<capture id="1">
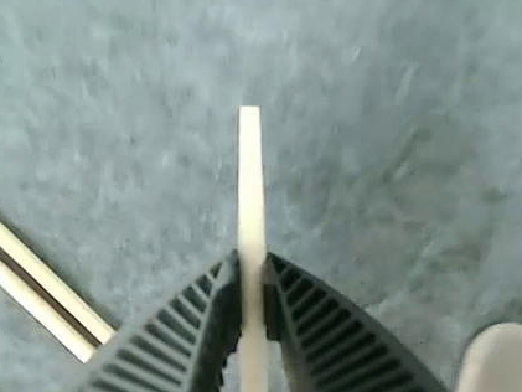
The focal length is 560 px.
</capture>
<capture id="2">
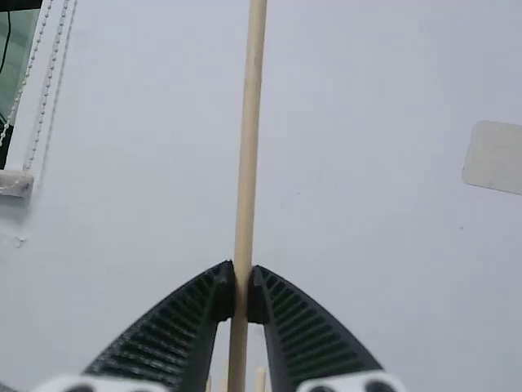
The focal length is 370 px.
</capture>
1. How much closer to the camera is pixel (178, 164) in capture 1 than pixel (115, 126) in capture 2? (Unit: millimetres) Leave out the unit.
171
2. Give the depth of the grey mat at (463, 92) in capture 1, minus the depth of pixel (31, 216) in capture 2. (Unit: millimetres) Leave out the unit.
-173
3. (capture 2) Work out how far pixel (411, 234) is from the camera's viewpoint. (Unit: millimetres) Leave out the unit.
309
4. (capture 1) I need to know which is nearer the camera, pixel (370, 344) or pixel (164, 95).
pixel (370, 344)
